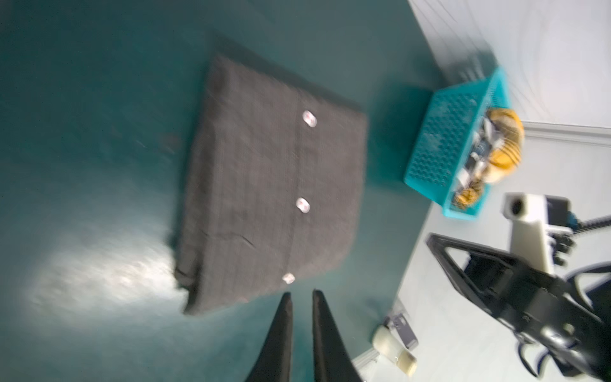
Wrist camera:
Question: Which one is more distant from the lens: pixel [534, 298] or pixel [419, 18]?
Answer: pixel [419, 18]

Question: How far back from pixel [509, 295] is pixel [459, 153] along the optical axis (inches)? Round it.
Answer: 6

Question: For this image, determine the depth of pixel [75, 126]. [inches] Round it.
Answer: 6

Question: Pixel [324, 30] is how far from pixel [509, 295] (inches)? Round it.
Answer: 13

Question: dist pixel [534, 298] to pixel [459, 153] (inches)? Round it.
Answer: 9

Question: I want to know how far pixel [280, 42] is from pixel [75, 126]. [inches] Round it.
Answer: 7

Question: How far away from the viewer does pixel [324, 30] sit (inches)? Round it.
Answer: 9

